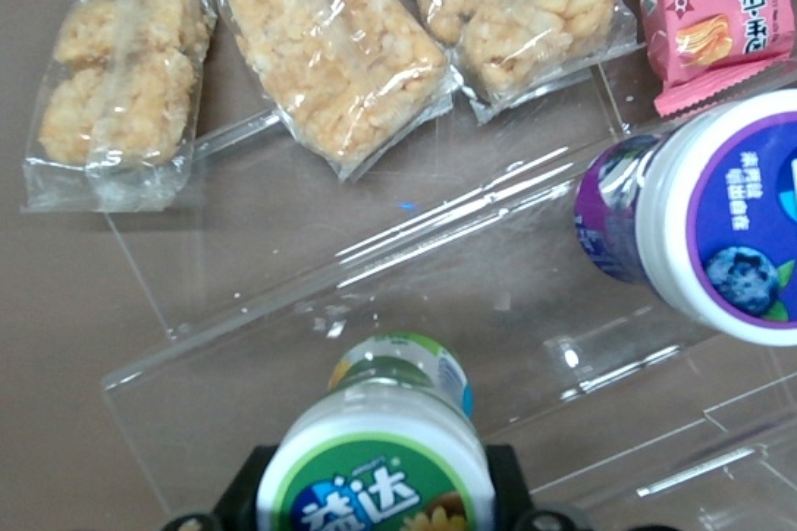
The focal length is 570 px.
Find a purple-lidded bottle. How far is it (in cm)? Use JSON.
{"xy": [768, 222], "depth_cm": 11.7}
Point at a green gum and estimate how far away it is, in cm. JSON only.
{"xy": [377, 514], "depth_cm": 12.2}
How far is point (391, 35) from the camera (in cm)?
23.3
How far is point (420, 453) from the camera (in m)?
0.12
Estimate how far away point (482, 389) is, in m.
0.30
